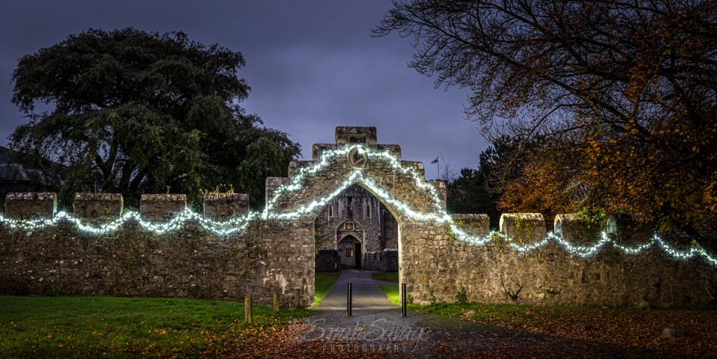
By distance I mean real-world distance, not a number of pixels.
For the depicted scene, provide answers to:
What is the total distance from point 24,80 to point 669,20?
76.9 ft

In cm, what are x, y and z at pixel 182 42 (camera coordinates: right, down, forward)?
(-870, -675, 2573)

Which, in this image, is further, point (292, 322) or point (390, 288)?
point (390, 288)

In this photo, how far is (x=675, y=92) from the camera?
10211 millimetres

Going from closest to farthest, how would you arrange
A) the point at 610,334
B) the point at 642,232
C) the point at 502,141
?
1. the point at 610,334
2. the point at 502,141
3. the point at 642,232

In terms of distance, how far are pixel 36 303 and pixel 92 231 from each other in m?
2.75

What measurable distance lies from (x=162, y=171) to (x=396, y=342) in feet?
48.3

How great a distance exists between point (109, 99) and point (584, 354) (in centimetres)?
2287

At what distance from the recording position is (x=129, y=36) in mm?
24469

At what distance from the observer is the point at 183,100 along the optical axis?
2495 cm

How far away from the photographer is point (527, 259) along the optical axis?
15023 millimetres

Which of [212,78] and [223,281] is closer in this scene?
[223,281]

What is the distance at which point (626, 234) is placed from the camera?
1530 cm

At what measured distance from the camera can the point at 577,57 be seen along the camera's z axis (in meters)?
10.3

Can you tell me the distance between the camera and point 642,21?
368 inches

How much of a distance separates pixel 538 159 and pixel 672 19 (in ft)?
15.6

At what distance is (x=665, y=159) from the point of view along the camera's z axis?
10133 millimetres

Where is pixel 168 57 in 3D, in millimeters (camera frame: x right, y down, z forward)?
(-8522, -5440, 23312)

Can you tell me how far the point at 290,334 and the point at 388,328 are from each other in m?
2.09

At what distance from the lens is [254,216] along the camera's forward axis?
14.4 m

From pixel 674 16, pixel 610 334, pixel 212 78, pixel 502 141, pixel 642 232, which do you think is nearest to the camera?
pixel 674 16

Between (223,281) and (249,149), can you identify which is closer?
(223,281)

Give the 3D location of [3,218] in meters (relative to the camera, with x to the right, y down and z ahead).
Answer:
(-9.34, 1.03, 13.69)
